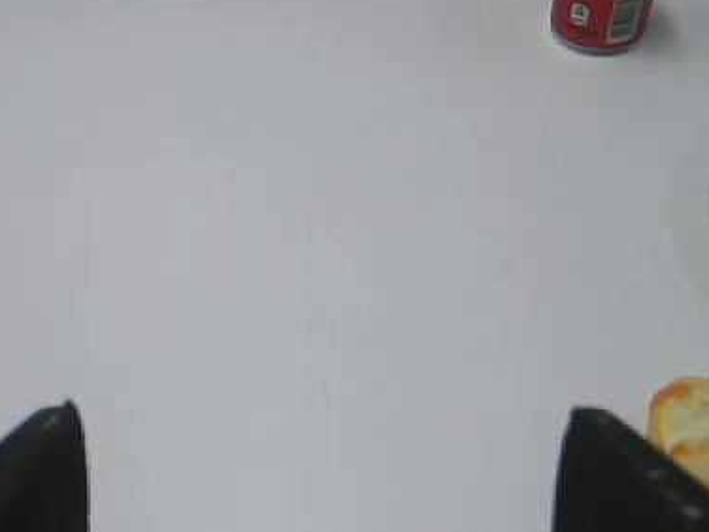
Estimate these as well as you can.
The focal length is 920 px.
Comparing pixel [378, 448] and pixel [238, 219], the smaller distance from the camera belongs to pixel [378, 448].
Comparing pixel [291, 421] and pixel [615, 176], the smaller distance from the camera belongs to pixel [291, 421].
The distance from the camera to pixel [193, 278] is 43.5 cm.
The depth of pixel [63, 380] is 40.0 cm.
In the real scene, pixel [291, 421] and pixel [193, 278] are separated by 9.3 cm, point to point.
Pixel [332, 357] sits 40.1 cm from the camera.
